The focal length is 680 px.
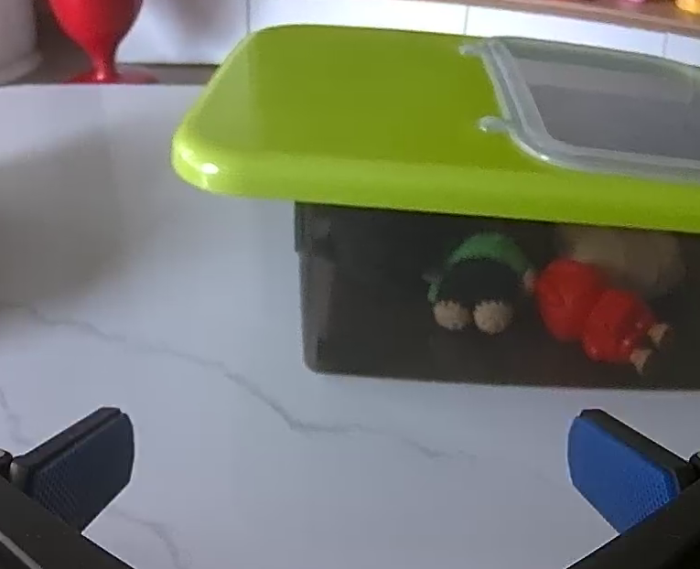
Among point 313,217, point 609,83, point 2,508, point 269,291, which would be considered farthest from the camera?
point 269,291

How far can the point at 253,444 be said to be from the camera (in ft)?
1.243

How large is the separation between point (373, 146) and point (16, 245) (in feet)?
1.116

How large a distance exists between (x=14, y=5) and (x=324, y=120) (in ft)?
5.690

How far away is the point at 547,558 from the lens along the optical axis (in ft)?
1.073

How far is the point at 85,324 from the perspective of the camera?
445 mm

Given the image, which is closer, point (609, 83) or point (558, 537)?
point (558, 537)

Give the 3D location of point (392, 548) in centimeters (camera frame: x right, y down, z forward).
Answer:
(2.1, 13.4, 33.2)

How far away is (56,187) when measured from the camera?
57.2 cm

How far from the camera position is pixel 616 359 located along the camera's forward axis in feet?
1.264

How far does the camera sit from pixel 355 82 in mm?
373

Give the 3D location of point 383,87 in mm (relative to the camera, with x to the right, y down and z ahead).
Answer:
(19, -108, 368)

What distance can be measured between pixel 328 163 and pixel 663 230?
16.8 centimetres

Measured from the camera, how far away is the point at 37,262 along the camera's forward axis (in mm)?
491

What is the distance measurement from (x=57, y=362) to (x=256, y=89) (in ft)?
0.710

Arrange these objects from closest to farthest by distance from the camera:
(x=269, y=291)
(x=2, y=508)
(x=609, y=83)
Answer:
(x=2, y=508) → (x=609, y=83) → (x=269, y=291)

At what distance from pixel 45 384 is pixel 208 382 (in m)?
0.106

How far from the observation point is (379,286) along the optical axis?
353mm

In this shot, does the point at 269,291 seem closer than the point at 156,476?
No

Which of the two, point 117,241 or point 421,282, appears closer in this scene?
point 421,282

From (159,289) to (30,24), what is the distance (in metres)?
1.653

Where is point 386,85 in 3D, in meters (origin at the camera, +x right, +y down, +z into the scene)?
(0.020, -0.111, 0.372)

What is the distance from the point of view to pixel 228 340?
44.2 cm
